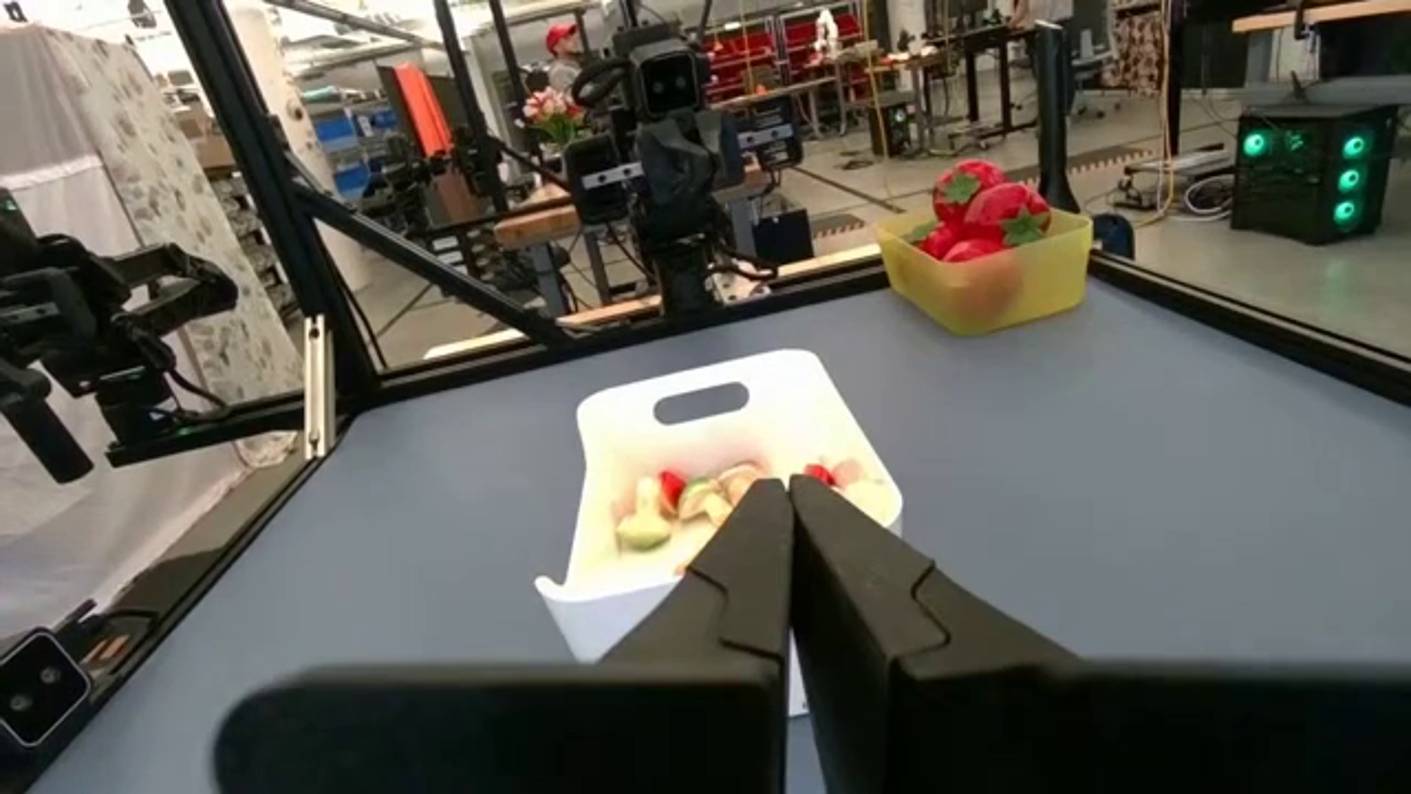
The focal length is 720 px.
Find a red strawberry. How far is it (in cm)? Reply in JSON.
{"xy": [973, 175], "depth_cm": 64.9}
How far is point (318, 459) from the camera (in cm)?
61.5
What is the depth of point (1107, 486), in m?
0.367
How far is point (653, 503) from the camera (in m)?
0.398
